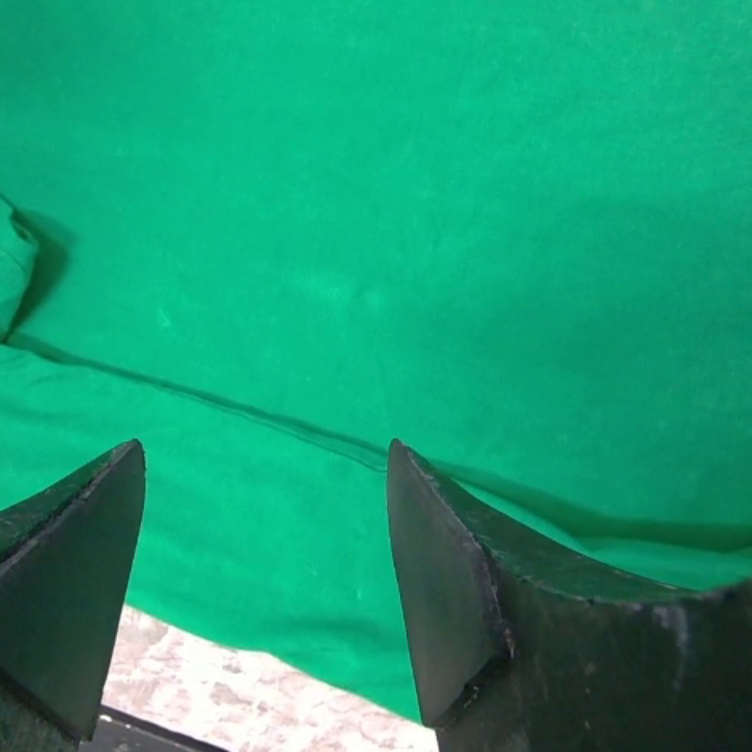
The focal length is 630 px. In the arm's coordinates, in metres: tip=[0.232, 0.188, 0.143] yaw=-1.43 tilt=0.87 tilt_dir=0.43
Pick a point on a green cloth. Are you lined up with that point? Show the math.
Green cloth: pixel (263, 240)
Where the gripper would land, going straight down: (373, 407)
Offset right in the image: about -0.050 m
Offset up in the image: about 0.074 m
Image right, in the arm's axes = (cos(yaw), sin(yaw)) = (cos(-1.43), sin(-1.43)) = (0.140, -0.990)
Image up, in the arm's axes = (-sin(yaw), cos(yaw)) = (0.990, 0.140)
Move = offset right * image right + offset up * image up = -0.050 * (0.140, -0.990) + 0.074 * (0.990, 0.140) = (0.066, 0.060) m
Target = tip + move = (0.232, 0.188) + (0.066, 0.060) = (0.298, 0.248) m
Length of the move = sqrt(0.066^2 + 0.060^2) = 0.089 m
Lined up (within 0.02 m)? 0.089 >= 0.02, so no
